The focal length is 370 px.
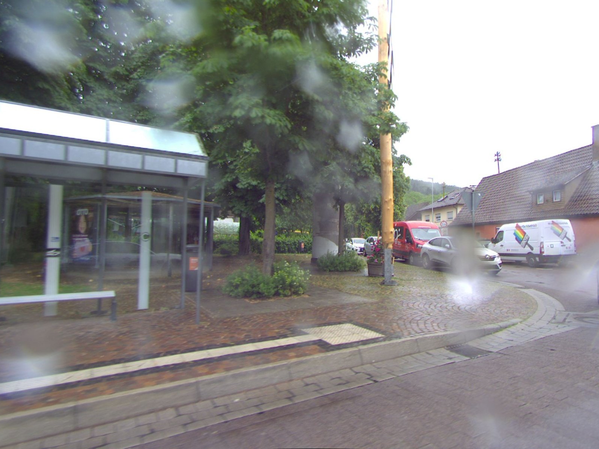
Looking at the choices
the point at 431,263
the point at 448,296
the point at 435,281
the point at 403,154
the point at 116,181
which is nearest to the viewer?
the point at 116,181

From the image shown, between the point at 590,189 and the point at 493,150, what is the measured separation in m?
15.9

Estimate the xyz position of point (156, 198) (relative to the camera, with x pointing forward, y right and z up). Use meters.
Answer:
(13.16, -4.98, 0.88)

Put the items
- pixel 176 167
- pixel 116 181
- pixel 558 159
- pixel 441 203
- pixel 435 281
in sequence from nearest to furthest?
pixel 176 167 → pixel 116 181 → pixel 435 281 → pixel 558 159 → pixel 441 203

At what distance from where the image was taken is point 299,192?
19.6 m

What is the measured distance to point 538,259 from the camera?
19.5 meters

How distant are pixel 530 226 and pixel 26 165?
21.8m

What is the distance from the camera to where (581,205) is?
2180 cm

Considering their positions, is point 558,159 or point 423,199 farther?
point 423,199

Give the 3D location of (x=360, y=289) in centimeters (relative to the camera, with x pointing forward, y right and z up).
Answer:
(910, 153, -154)

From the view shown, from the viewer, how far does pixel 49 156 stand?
495 cm

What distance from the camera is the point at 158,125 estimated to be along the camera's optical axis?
20.6ft

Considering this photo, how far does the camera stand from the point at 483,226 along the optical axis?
102 feet

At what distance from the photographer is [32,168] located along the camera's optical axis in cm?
621

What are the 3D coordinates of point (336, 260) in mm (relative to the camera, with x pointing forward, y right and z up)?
(14377, 1472, -1349)

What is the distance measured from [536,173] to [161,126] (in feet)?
102

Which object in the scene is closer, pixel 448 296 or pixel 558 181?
pixel 448 296

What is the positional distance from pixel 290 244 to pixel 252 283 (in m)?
18.3

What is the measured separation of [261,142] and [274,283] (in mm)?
3202

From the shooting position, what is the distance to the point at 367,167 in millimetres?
12970

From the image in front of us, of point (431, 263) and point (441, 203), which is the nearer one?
point (431, 263)

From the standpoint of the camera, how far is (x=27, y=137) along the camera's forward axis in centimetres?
481

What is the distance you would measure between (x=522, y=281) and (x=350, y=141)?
7463 mm
